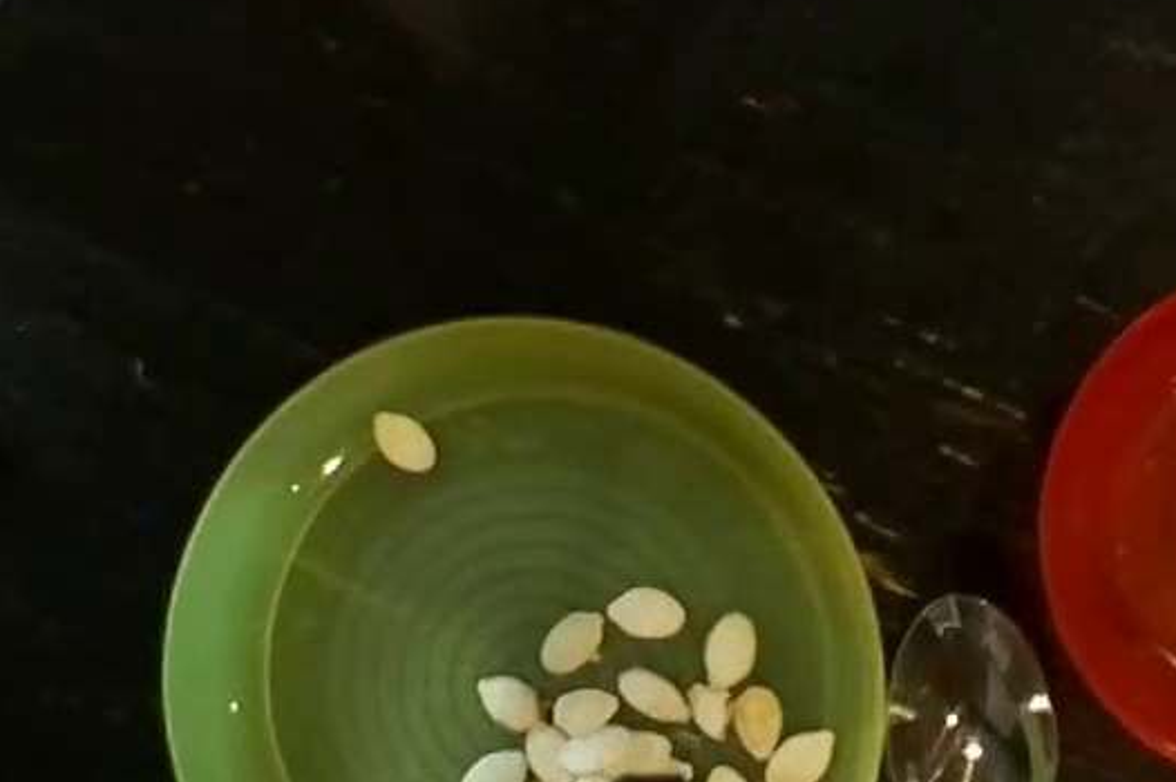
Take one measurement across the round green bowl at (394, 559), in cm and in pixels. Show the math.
Actual size ≈ 18.5 cm
Edges: (162, 673), (881, 662)
Size in pixels = sqrt((881 - 162)^2 + (673 - 662)^2) = 719 px
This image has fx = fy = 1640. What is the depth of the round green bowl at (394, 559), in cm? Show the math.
Depth = focal length * actual size / size in pixels = 1640 * 18.5 / 719 = 42.2 cm
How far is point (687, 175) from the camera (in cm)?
41.4
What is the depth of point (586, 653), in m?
0.420
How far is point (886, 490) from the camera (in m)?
0.412
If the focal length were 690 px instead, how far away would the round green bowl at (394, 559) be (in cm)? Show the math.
Depth = focal length * actual size / size in pixels = 690 * 18.5 / 719 = 17.8 cm
